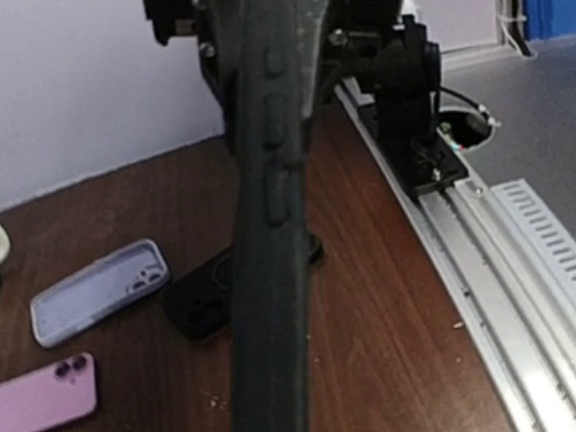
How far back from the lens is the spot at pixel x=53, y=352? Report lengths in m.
0.475 m

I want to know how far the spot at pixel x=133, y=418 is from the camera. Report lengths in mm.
398 mm

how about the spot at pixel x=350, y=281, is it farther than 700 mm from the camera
No

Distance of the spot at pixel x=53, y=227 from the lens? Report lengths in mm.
655 mm

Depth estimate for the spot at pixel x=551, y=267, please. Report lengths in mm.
418 mm

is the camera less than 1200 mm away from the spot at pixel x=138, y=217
Yes

